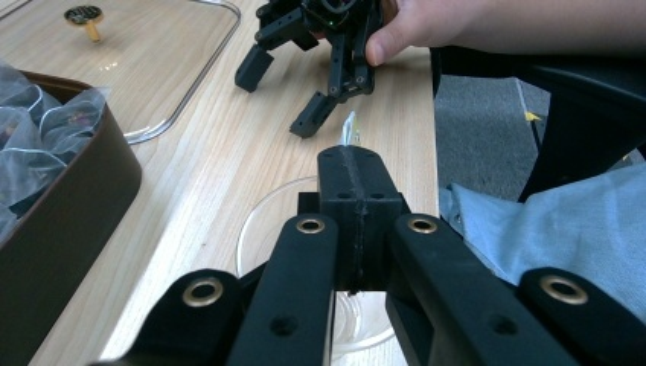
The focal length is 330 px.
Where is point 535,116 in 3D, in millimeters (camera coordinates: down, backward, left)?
(-268, -1319, -853)

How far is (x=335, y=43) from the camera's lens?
10.26 inches

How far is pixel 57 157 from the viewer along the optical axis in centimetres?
17.8

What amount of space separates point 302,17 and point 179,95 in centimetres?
13.4

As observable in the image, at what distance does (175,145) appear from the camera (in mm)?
270

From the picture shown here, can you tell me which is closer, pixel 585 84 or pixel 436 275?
pixel 436 275

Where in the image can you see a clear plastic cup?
(262,229)

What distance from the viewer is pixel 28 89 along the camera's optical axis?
204mm

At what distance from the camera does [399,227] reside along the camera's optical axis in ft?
0.259

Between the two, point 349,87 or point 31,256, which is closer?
point 31,256

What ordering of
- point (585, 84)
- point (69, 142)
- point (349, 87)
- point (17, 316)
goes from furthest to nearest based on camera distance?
point (585, 84) → point (349, 87) → point (69, 142) → point (17, 316)

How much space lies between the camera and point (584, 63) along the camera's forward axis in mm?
327

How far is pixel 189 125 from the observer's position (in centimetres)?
28.5

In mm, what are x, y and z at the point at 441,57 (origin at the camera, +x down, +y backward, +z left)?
(-151, -395, -141)

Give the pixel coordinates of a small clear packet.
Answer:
(349,128)

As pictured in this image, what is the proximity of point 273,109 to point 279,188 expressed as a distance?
0.091 metres

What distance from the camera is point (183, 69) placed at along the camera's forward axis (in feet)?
1.081

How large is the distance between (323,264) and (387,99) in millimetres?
285

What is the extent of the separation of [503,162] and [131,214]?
121.9 centimetres
